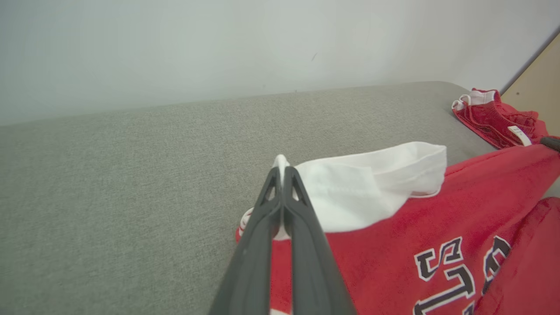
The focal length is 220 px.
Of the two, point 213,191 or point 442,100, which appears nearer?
point 213,191

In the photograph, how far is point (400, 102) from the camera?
0.388 m

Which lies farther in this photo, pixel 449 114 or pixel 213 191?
pixel 449 114

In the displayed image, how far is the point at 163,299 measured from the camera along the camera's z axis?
0.136 meters

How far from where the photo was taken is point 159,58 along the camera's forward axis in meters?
0.366

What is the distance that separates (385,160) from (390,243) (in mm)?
100

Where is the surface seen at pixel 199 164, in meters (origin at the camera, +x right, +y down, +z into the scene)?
(-0.080, 0.013, 0.213)

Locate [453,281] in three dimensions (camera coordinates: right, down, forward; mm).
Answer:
(144, 108, 167)

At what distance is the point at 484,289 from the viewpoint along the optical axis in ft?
0.556

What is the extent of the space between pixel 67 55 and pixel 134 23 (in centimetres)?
11.5

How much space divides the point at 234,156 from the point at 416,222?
19.2 centimetres

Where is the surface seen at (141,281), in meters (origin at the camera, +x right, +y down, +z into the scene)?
(-0.094, 0.090, 0.140)

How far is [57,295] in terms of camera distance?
0.127 metres

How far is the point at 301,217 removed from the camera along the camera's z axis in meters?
0.072

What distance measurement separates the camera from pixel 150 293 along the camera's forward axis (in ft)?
0.449

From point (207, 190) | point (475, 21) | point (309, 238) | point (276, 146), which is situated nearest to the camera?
point (309, 238)

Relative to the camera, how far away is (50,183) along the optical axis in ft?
0.583

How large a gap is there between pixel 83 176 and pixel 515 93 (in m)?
1.652

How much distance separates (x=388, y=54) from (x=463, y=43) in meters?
0.335

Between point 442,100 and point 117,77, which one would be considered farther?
point 442,100

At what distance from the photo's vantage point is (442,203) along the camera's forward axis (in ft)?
0.727

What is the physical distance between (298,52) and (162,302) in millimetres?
473

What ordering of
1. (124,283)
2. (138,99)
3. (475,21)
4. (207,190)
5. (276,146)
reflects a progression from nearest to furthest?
(124,283) → (207,190) → (276,146) → (138,99) → (475,21)
